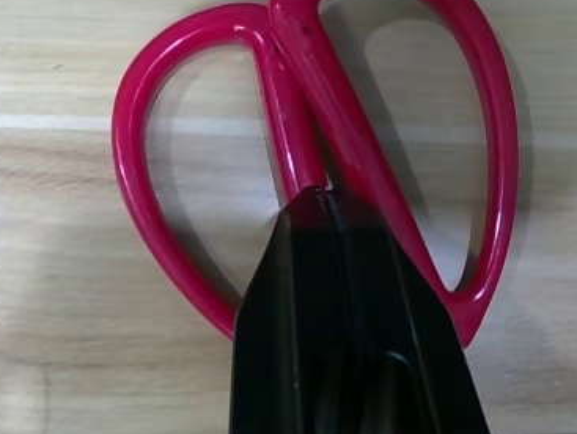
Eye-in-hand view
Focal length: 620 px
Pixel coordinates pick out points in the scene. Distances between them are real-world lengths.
For the log: distance between the spot at pixel (566, 415) and the spot at pixel (167, 184)? Answer: about 11.8 centimeters
Is the spot at pixel (467, 82) nearer than 20 centimeters to the camera or not? Yes or no? Answer: yes
Could you check if the spot at pixel (167, 184) is closer to the camera than 20 centimeters? Yes or no? Answer: yes
how about the spot at pixel (566, 415), is it farther than 29 centimeters from the camera
Yes or no? Answer: no
